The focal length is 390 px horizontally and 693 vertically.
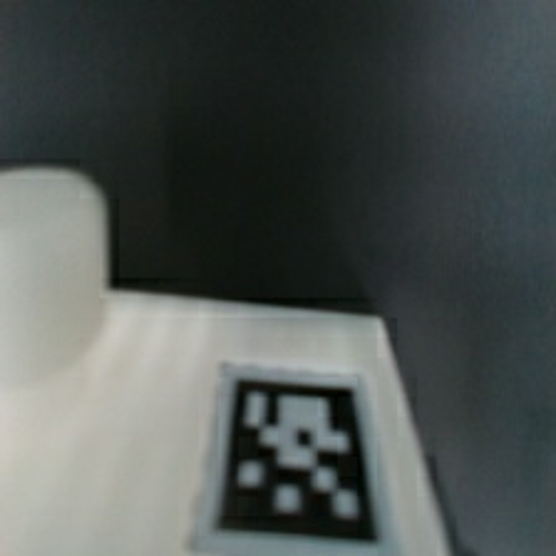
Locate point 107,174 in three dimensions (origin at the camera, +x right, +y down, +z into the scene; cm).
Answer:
(-3.3, -1.0, 7.4)

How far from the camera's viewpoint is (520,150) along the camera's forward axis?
0.07 m

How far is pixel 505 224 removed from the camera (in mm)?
76

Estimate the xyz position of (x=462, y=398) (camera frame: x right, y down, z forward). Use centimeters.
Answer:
(3.9, 1.5, 8.4)

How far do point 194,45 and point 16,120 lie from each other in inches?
1.33

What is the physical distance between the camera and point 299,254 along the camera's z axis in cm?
7.7

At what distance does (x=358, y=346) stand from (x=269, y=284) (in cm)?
1.9

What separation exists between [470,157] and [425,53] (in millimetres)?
14

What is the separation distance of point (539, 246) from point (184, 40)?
71 millimetres

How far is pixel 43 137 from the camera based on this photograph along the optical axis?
72 mm

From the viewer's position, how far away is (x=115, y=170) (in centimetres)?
7.4

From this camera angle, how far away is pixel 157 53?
69 millimetres

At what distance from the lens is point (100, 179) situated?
0.07 meters

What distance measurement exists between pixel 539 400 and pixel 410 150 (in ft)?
0.14

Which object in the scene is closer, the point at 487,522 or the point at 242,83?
the point at 242,83

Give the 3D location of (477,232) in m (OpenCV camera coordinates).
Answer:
(0.038, -0.005, 0.077)

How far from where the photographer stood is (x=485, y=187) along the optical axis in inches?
2.94

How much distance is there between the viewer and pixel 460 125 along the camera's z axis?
72mm
